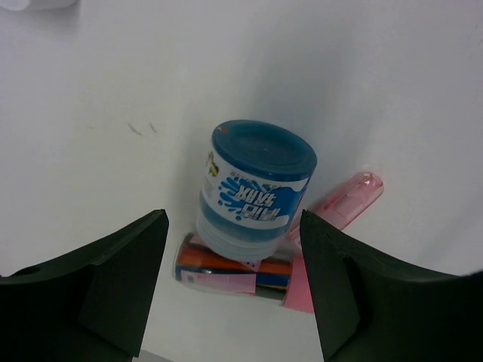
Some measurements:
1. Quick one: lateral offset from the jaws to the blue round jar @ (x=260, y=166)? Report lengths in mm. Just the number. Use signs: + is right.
+15
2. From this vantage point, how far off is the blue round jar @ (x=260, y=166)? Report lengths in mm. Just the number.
154
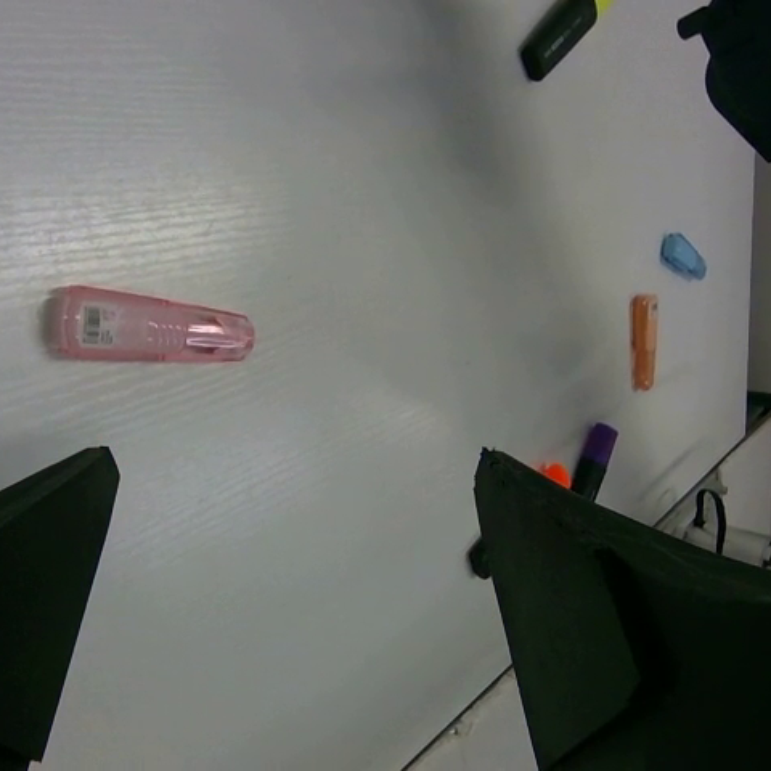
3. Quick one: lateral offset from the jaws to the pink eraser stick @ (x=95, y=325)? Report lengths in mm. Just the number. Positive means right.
-73
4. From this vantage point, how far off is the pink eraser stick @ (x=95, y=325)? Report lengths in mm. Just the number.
227
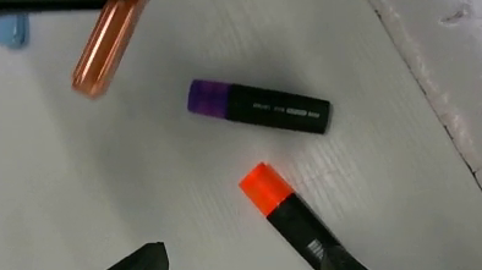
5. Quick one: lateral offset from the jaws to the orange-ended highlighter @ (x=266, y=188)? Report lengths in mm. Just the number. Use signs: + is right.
+11
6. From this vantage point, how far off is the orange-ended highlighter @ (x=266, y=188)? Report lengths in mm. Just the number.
341
